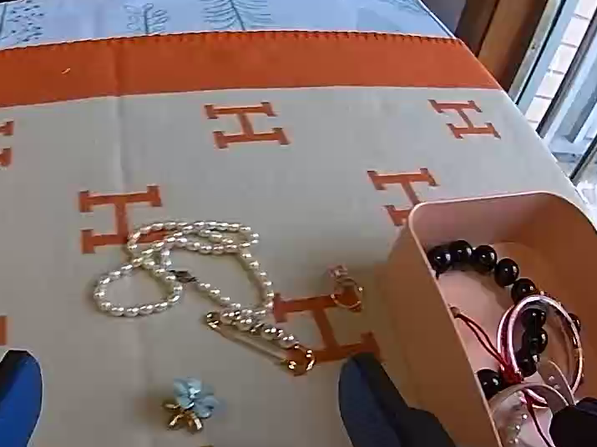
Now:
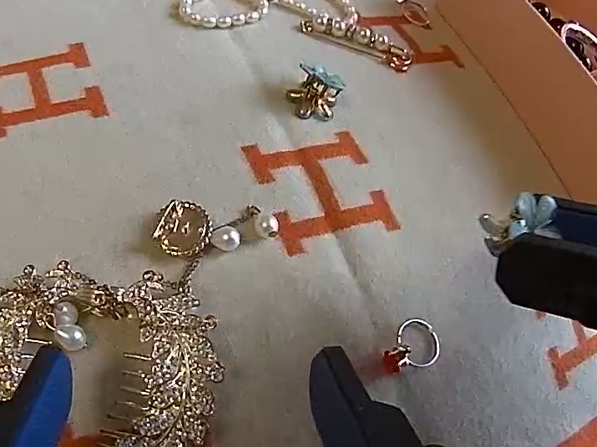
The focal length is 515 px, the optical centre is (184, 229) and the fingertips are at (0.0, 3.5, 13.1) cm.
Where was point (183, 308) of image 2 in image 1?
out of view
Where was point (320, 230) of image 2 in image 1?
out of view
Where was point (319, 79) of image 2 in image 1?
[190, 398]
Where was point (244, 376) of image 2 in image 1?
out of view
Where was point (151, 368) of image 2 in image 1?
out of view
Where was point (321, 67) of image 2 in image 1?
[200, 383]
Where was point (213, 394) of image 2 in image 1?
out of view
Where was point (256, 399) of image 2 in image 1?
out of view
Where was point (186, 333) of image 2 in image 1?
out of view
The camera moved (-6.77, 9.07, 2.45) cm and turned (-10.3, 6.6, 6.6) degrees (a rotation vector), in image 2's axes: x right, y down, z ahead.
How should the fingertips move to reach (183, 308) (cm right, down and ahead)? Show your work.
Match in image 1: out of view, so can't triangulate
Estimated depth ~ 14.5 cm
Right of the camera = (x - centre x) * depth / focal length = (183 - 184) * 14.5 / 515 = 0.0 cm
Down from the camera = (y - centre y) * depth / focal length = (308 - 229) * 14.5 / 515 = 2.2 cm
From the fingertips = (right, down, depth) - fingertips = (0.0, 2.2, 14.5) - (0.0, 3.5, 13.1) = (0.0, -1.3, 1.4) cm
Between the fingers? no
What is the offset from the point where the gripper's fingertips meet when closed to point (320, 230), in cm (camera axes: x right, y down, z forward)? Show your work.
Match in image 1: out of view, so can't triangulate
Estimated depth ~ 16.9 cm
Right of the camera = (x - centre x) * depth / focal length = (320 - 184) * 16.9 / 515 = 4.5 cm
Down from the camera = (y - centre y) * depth / focal length = (230 - 229) * 16.9 / 515 = 0.0 cm
From the fingertips = (right, down, depth) - fingertips = (4.5, 0.0, 16.9) - (0.0, 3.5, 13.1) = (4.5, -3.5, 3.8) cm
Between the fingers? no
